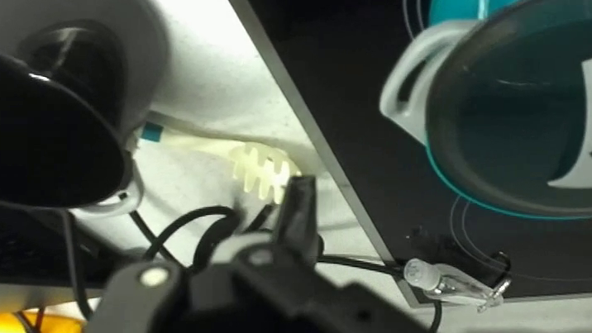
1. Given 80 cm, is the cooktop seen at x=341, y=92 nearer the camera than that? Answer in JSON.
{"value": true}
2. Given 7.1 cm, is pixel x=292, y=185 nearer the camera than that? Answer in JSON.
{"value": false}
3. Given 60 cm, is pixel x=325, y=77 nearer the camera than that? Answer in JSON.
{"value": true}
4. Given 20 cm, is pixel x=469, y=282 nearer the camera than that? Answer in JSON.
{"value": false}
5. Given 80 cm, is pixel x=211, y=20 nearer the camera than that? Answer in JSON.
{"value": true}
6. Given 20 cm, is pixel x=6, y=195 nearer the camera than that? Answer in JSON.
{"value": false}
